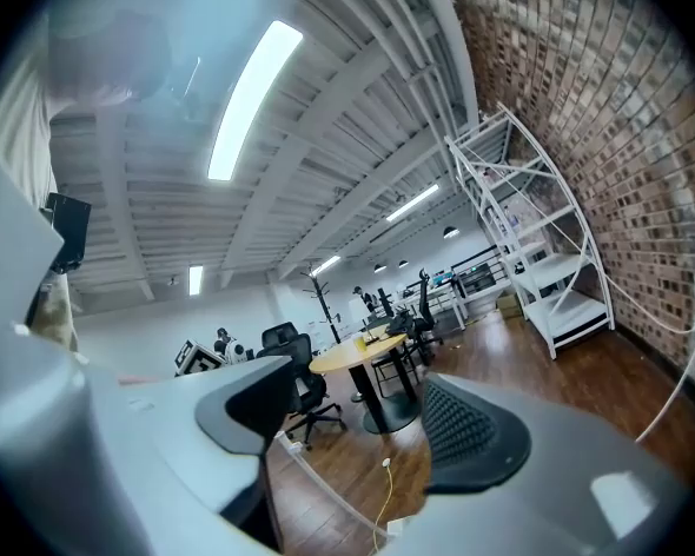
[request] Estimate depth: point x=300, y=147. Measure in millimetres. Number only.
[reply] 1568
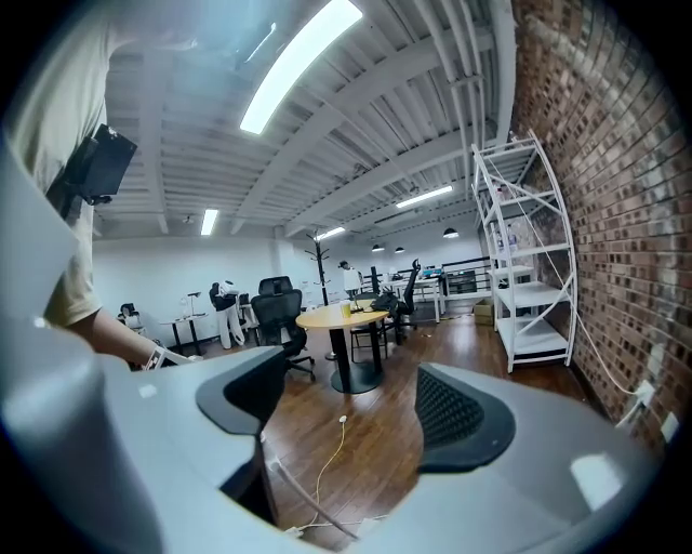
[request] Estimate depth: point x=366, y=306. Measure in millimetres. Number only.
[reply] 1559
